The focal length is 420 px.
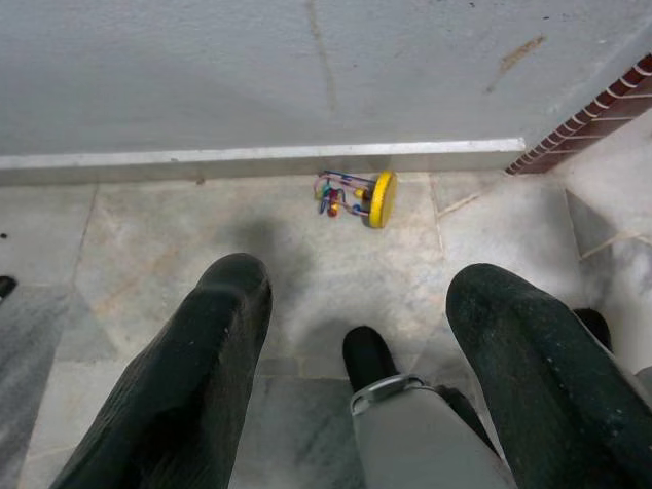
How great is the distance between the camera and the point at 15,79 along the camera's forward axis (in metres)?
0.414

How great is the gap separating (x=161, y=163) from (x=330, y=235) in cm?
27.8

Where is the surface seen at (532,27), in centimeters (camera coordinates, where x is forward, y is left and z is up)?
(34.4, -17.2, 18.1)

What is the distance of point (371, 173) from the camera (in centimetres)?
67.5

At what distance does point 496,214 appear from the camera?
664 mm

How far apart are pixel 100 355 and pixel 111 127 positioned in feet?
1.193

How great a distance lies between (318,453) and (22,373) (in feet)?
1.588

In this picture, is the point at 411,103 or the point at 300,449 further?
the point at 300,449

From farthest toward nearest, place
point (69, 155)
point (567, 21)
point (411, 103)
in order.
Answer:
point (69, 155) → point (411, 103) → point (567, 21)

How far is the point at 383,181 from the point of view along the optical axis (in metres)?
0.592

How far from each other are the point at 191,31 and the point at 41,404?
624mm

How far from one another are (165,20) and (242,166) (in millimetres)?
319

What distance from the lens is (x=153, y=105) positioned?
46.8cm

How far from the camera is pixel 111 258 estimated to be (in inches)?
27.21

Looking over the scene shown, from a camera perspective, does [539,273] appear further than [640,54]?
Yes

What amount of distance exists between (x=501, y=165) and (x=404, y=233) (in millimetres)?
184

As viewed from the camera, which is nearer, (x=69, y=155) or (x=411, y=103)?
(x=411, y=103)

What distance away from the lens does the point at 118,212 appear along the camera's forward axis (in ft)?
2.306

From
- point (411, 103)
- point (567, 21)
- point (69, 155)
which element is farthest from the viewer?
point (69, 155)

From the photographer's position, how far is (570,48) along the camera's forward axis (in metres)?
0.372

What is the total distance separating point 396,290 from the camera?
0.657 meters

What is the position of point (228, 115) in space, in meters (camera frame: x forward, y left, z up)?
(0.494, 0.114, 0.152)

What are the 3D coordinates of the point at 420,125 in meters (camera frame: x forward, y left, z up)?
(0.530, -0.120, 0.151)
